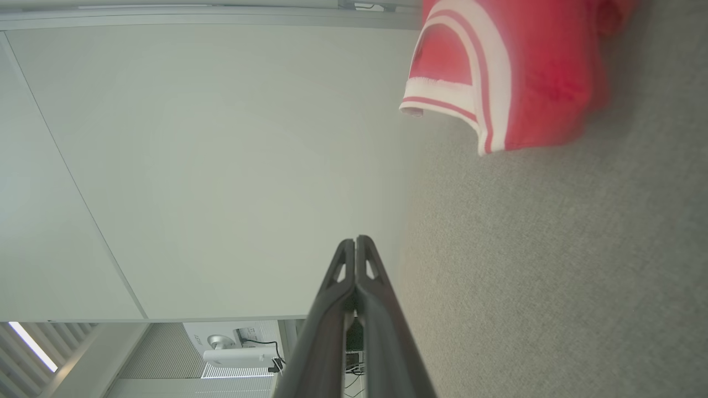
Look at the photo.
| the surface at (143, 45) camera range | 0.608 m |
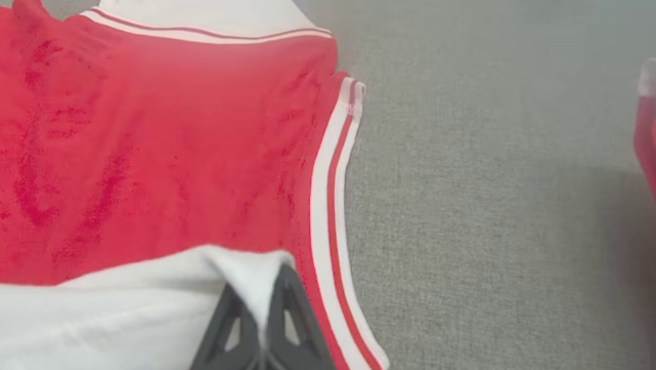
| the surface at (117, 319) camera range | 0.107 m |
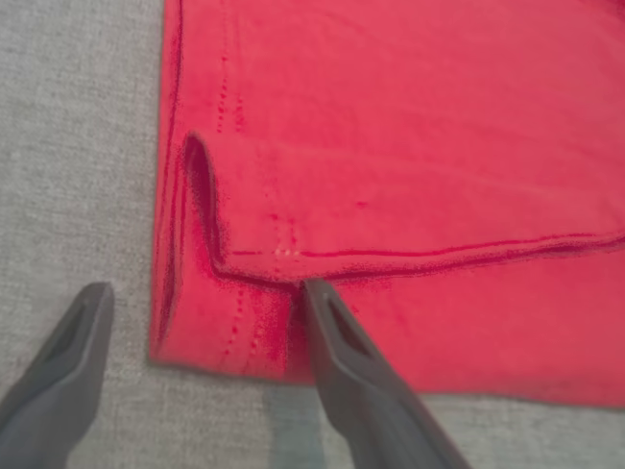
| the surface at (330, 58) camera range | 0.158 m |
